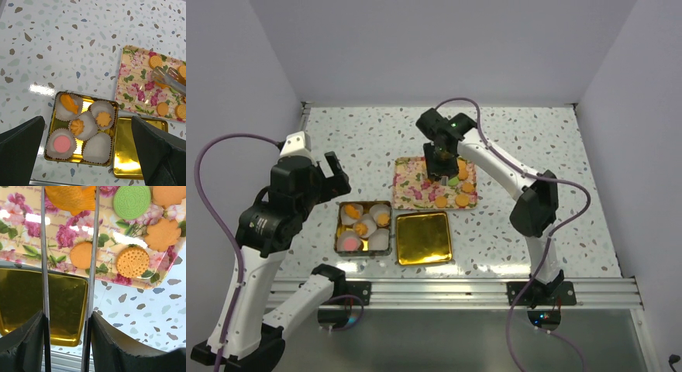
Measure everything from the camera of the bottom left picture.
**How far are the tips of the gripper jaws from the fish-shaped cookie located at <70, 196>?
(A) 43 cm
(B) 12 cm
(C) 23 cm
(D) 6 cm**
(B)

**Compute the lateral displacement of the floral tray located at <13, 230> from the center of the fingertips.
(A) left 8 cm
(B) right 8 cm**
(A)

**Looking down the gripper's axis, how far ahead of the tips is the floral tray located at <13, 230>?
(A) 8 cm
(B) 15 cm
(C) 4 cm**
(B)

